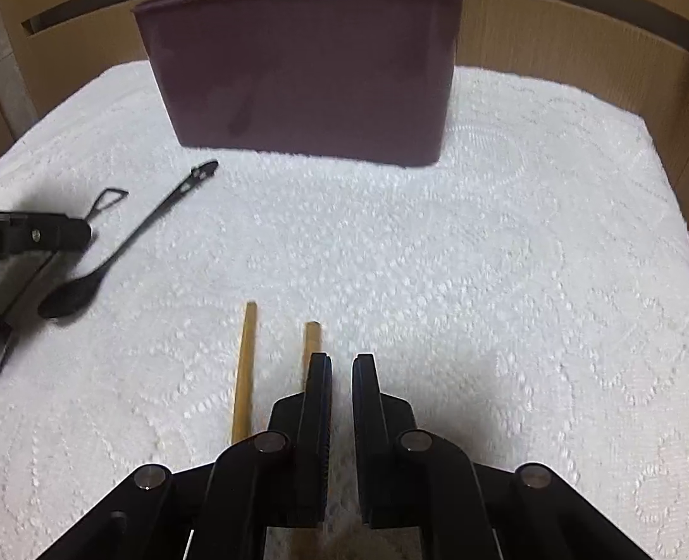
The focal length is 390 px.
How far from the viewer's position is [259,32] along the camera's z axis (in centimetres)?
16.3

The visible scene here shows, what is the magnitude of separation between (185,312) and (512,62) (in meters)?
0.318

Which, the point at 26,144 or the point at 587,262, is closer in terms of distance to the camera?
the point at 587,262

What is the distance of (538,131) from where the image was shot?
23.5 centimetres

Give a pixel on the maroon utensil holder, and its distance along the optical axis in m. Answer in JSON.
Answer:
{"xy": [305, 76], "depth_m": 0.180}

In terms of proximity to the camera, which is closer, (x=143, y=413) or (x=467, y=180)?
(x=143, y=413)

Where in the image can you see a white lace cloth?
[533,279]

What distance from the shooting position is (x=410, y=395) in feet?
0.442

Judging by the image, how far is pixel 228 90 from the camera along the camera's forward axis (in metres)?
0.196

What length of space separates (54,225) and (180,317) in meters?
0.088

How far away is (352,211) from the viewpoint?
0.631 feet

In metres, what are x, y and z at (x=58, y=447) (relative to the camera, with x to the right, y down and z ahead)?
(-0.118, 0.071, 0.119)

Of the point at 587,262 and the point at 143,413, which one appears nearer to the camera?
the point at 143,413

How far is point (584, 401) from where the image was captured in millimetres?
126

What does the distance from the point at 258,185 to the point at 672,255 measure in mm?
241

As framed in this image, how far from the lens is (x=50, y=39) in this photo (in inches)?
14.24

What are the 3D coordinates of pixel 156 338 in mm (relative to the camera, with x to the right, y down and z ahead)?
(-80, 25, 152)

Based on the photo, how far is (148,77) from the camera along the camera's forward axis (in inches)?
12.97

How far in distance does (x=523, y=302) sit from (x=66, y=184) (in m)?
0.300
